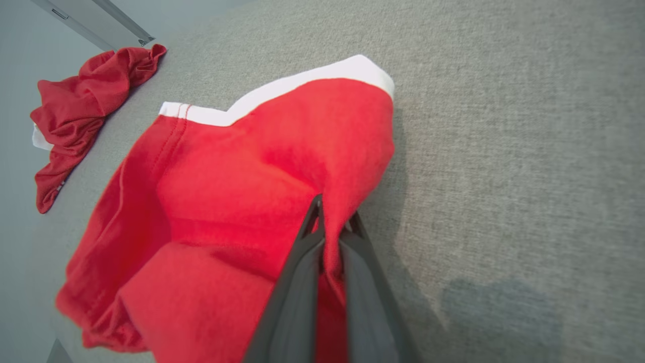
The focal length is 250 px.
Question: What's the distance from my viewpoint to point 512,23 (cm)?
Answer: 13.1 cm

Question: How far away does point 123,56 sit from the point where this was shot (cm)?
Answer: 28.9 cm

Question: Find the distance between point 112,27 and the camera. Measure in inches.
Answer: 27.4 in

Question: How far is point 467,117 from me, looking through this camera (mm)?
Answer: 121 mm

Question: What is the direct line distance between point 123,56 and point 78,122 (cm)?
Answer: 10.7 cm

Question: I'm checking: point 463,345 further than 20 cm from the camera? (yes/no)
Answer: no

